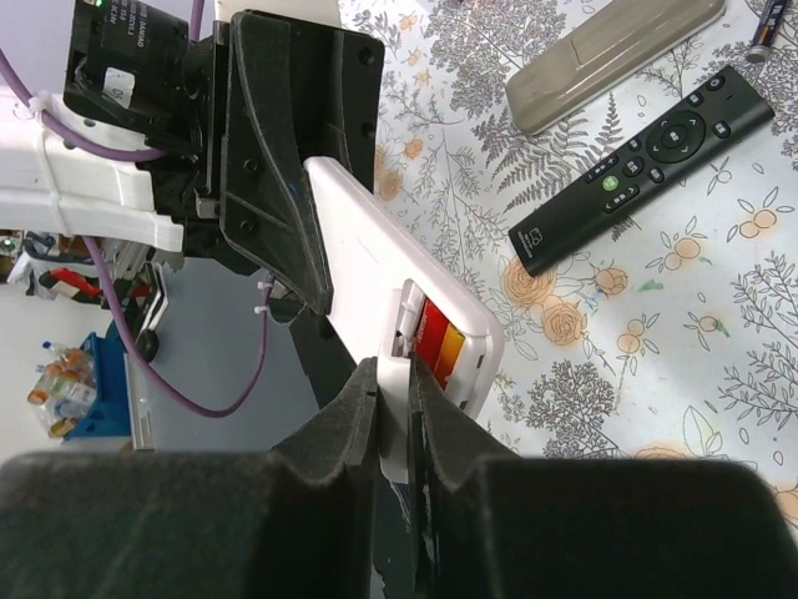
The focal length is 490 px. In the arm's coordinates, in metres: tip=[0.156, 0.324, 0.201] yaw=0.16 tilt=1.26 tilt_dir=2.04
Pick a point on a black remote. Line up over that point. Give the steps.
Black remote: pixel (725, 109)
Spot straight below the gripper: (624, 399)
Error right in the picture ~ 0.074 m
Error up in the picture ~ 0.144 m
Picture right, in the arm's axes = (cos(yaw), sin(yaw)) = (cos(0.16), sin(0.16)) = (0.987, 0.159)
Picture up, in the arm's axes = (-sin(yaw), cos(yaw)) = (-0.159, 0.987)
Move = error right * picture right + error up * picture up = 0.074 * (0.987, 0.159) + 0.144 * (-0.159, 0.987) = (0.050, 0.154) m
New position = tip + move = (0.156, 0.324) + (0.050, 0.154) = (0.206, 0.478) m
Length of the move = sqrt(0.050**2 + 0.154**2) = 0.162 m
Lined up already (within 0.02 m)? 0.162 >= 0.02, so no
